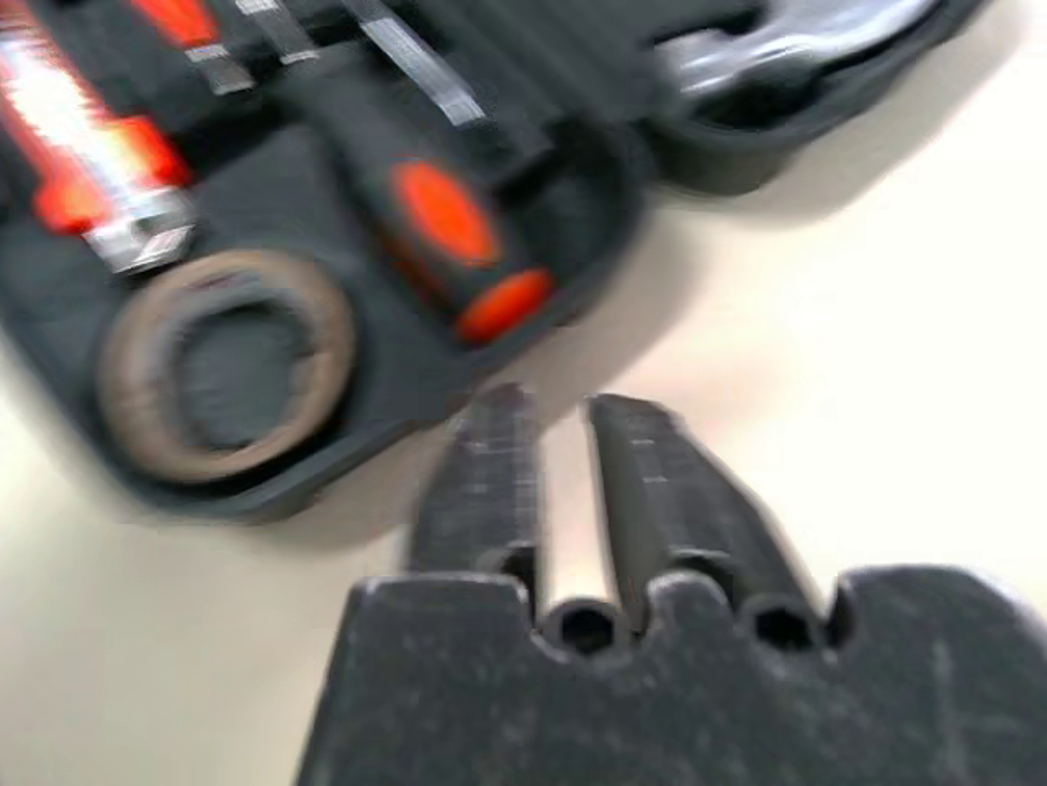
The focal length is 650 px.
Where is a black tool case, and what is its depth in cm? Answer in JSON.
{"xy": [573, 89], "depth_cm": 16.2}
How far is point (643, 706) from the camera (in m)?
0.047
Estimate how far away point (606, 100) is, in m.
0.160
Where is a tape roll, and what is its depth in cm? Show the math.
Pixel: (143, 410)
Edge pixels: (105, 418), (349, 307)
Apparent span = sqrt((349 - 105)^2 + (418 - 307)^2) = 268 px
Physical span ≈ 5.8 cm
Depth = focal length * physical span / apparent span = 650 * 5.8 / 268 = 14.1 cm
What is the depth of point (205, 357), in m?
0.153
